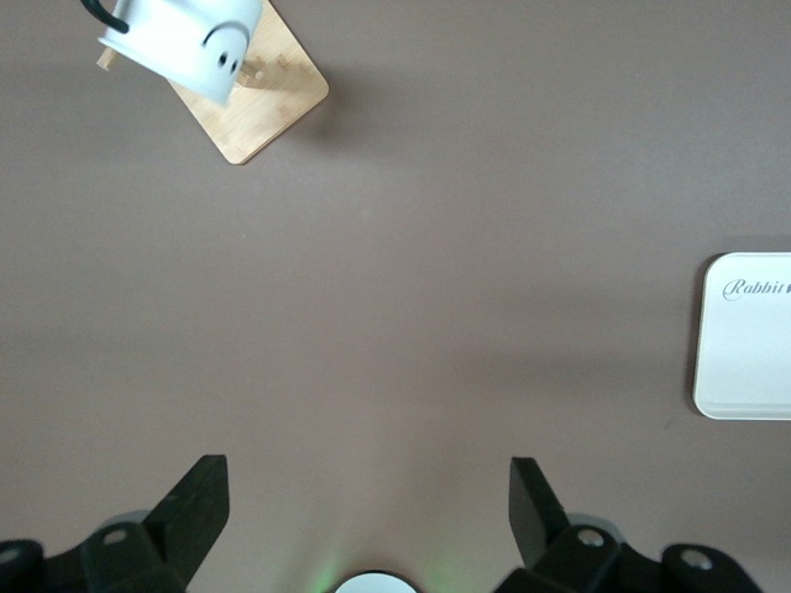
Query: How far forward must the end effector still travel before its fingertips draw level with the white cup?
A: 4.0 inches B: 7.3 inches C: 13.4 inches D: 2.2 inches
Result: B
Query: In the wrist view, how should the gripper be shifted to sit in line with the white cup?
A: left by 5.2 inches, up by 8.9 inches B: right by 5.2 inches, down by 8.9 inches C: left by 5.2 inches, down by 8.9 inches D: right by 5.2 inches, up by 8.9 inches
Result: A
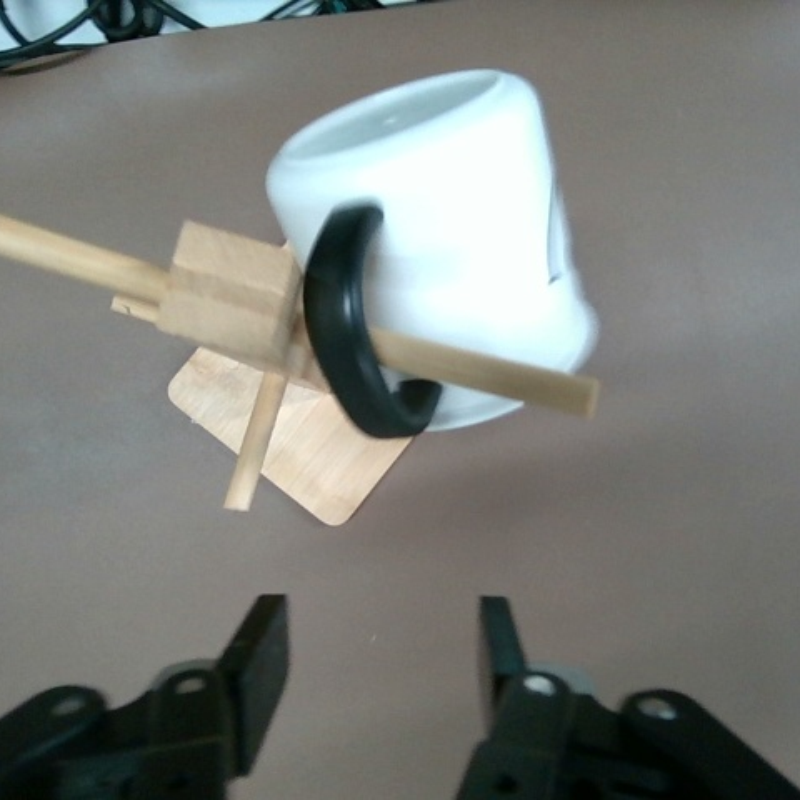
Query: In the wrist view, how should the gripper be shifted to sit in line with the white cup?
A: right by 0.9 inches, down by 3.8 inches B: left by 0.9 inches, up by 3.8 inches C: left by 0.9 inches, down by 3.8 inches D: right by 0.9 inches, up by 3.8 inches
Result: D
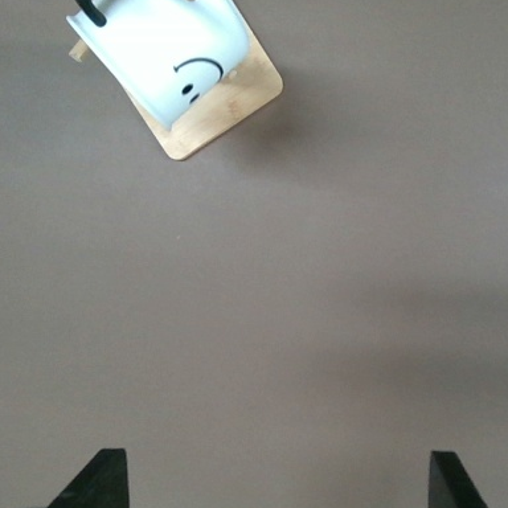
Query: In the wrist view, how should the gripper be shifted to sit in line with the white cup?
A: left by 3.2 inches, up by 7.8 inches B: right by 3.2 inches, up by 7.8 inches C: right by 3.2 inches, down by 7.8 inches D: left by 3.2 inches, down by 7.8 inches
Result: A
